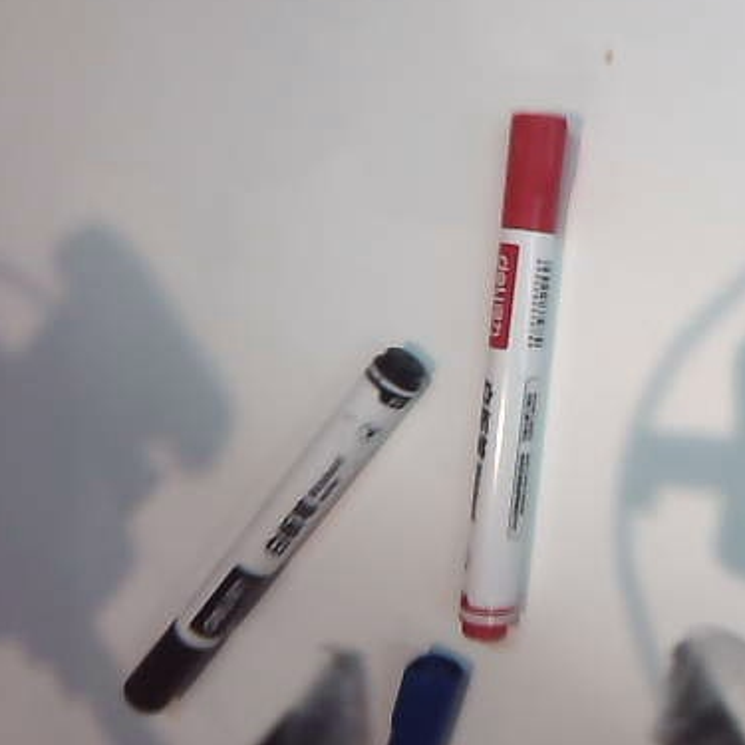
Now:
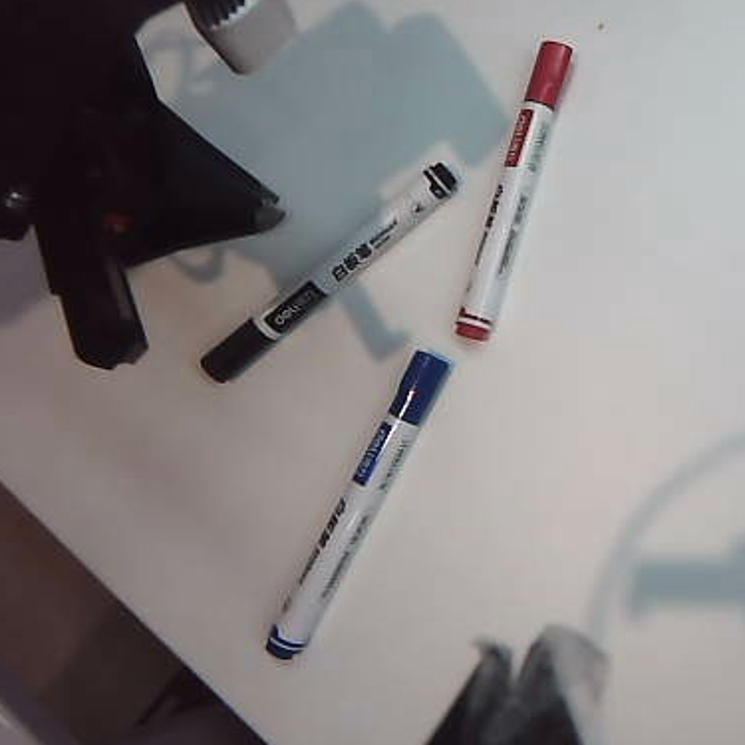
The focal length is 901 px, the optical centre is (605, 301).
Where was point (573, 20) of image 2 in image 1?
[563, 61]
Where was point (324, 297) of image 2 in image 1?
[264, 580]
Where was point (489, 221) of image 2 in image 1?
[482, 446]
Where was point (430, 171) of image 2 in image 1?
[374, 371]
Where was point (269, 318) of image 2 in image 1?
[195, 624]
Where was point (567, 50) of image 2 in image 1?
[558, 126]
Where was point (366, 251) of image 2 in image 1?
[308, 508]
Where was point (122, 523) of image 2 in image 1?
out of view
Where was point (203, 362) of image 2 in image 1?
[126, 692]
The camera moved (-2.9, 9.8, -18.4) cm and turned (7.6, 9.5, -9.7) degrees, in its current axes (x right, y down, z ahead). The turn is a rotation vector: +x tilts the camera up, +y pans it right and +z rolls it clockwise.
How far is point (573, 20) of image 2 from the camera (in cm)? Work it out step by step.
In image 1: (563, 61)
Lens distortion: small
Corrected for the turn = (563, 61) rotated by (-7.6, -9.5, 9.7) degrees = (446, 166)
Shift in y = 166 − 20 = 146 px
Pixels from centre = 166 − 301 = -135 px
Depth = (focal length × move down − pixels from centre × move ahead) ÷ shift = (901 × 9.8 − (-135) × (-18.4)) ÷ 146 = (8829.8 − 2484) ÷ 146 = 6345.8 ÷ 146 = 43.5 cm
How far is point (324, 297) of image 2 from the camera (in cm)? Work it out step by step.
In image 1: (264, 580)
Lens distortion: small
Corrected for the turn = (264, 580) rotated by (-7.6, -9.5, 9.7) degrees = (-4, 664)
Shift in y = 664 − 297 = 367 px
Pixels from centre = 664 − 301 = 363 px
Depth = (focal length × move down − pixels from centre × move ahead) ÷ shift = (901 × 9.8 − 363 × (-18.4)) ÷ 367 = (8829.8 − (-6679.2)) ÷ 367 = 15509 ÷ 367 = 42.3 cm
